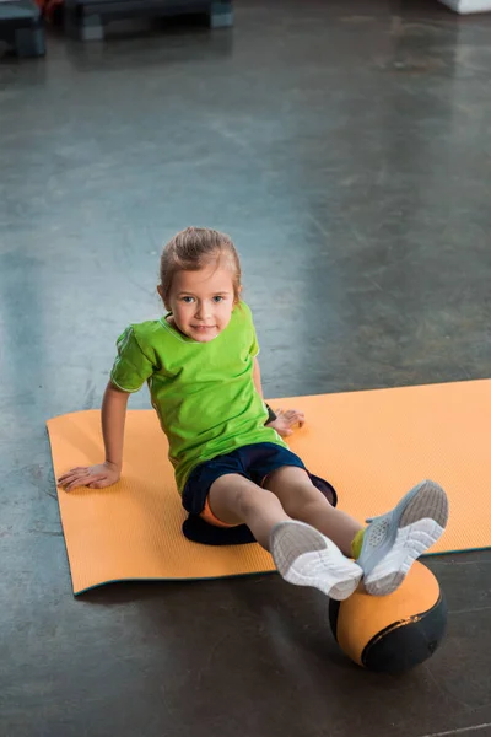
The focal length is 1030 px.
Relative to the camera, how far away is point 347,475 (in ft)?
8.54

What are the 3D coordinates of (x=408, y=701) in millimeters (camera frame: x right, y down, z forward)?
(310, 635, 1965)

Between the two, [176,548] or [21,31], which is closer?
[176,548]

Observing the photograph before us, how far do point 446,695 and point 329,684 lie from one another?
22 cm

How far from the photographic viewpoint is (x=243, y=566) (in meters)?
2.31

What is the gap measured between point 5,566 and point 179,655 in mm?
500

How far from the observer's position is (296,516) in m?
2.24

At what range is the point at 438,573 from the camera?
2303 mm

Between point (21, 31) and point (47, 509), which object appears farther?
point (21, 31)

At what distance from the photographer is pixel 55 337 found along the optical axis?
3355 millimetres

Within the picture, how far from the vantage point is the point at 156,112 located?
5.41 m

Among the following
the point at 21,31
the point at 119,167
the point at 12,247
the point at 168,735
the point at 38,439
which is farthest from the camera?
the point at 21,31

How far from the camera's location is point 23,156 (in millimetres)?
4812

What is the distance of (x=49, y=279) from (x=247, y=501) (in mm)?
1822

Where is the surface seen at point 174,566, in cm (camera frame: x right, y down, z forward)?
(-16, 44, 230)

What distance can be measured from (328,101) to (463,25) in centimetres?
182

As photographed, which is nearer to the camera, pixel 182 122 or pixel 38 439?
pixel 38 439

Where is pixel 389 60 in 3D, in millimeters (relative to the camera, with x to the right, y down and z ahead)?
(864, -1841, 6176)

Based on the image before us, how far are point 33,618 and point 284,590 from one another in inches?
21.3

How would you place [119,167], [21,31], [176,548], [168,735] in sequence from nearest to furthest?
1. [168,735]
2. [176,548]
3. [119,167]
4. [21,31]

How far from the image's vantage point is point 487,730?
190 cm

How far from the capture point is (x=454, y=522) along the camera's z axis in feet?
7.95

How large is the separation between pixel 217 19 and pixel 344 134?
2135 millimetres
